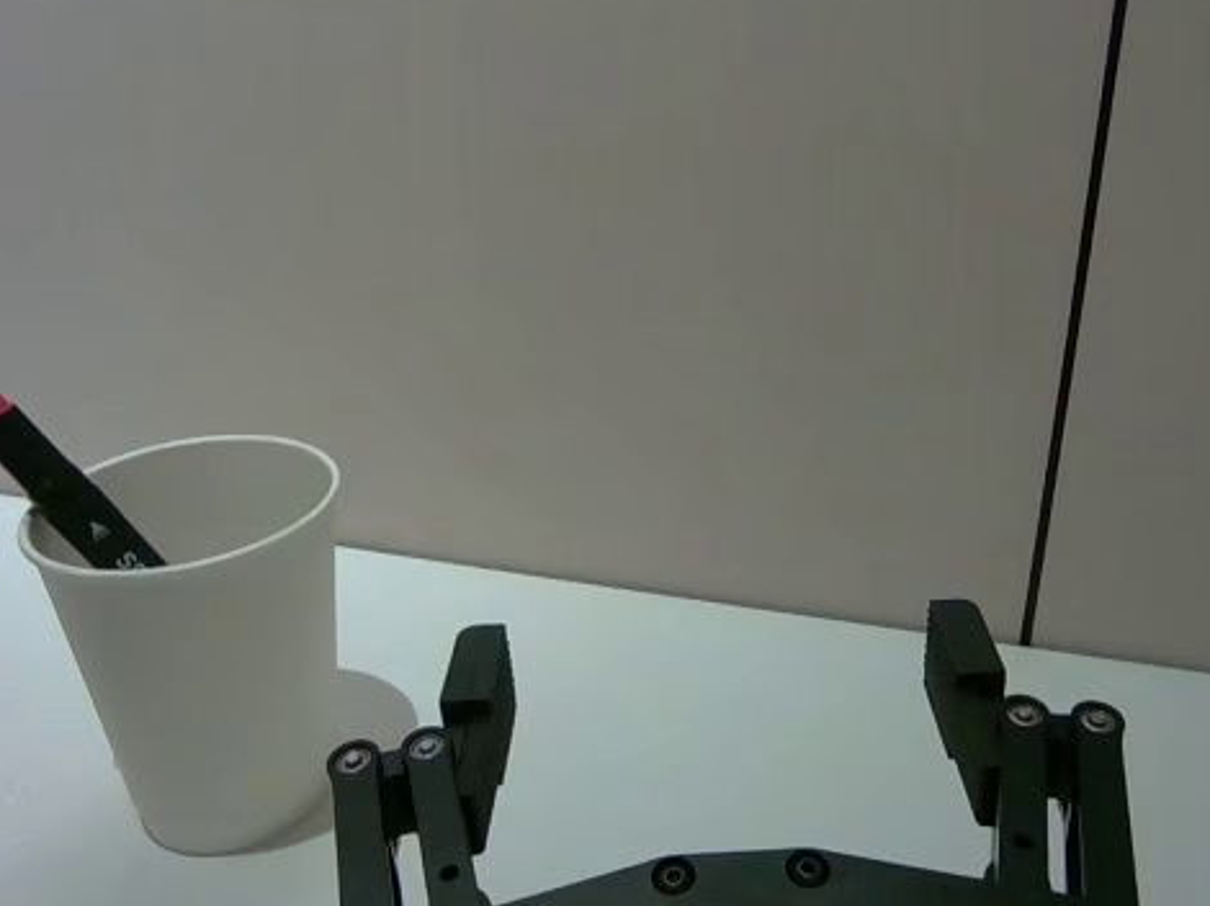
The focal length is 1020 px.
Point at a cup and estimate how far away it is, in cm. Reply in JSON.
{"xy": [199, 637], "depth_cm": 28.6}
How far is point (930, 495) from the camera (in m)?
0.42
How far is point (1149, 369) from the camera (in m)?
0.38
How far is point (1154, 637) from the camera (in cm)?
42.0
